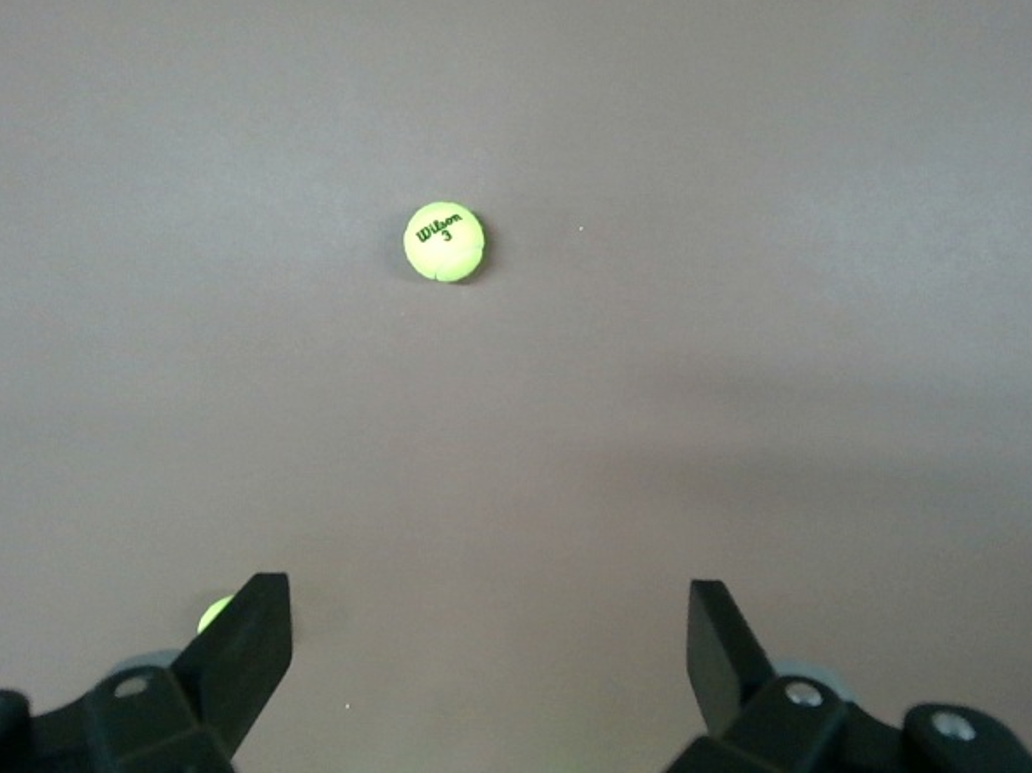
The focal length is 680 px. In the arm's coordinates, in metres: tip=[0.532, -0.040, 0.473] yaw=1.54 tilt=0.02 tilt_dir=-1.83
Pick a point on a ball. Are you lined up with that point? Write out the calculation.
Ball: at (444, 239)
Where the gripper would land: (530, 385)
Offset right in the picture ≈ -0.067 m
Offset up in the picture ≈ 0.131 m
Picture right, in the arm's axes = (cos(yaw), sin(yaw)) = (cos(1.54), sin(1.54)) = (0.031, 1.000)
Picture up, in the arm's axes = (-sin(yaw), cos(yaw)) = (-1.000, 0.031)
Move = offset right · picture right + offset up · picture up = -0.067 · (0.031, 1.000) + 0.131 · (-1.000, 0.031) = (-0.133, -0.063) m
New position = tip + move = (0.532, -0.040) + (-0.133, -0.063) = (0.399, -0.103) m
Length of the move = √((-0.133)² + (-0.063)²) = 0.147 m
Lined up (within 0.02 m)? 0.147 ≥ 0.02, so no
